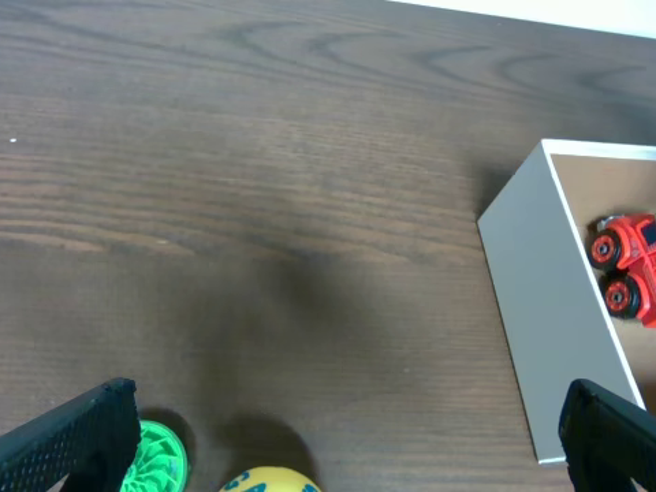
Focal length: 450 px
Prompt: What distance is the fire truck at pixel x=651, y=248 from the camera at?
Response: 322 mm

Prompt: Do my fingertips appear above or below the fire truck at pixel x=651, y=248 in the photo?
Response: below

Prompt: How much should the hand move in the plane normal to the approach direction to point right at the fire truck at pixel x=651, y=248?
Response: right: 225 mm, down: 70 mm

